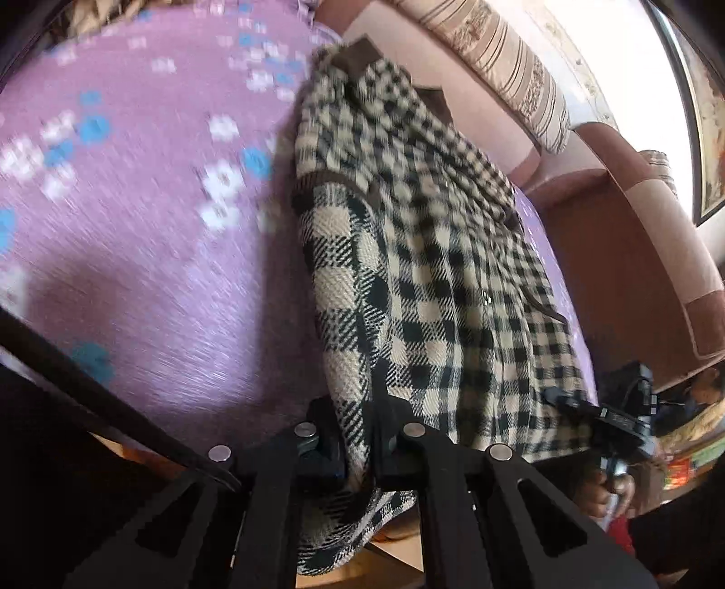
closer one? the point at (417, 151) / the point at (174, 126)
The point at (174, 126).
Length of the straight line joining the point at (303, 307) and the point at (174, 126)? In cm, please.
14.0 cm.
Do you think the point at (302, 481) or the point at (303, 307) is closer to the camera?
The point at (302, 481).
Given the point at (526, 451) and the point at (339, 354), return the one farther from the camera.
The point at (526, 451).
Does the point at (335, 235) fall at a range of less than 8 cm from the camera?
No.
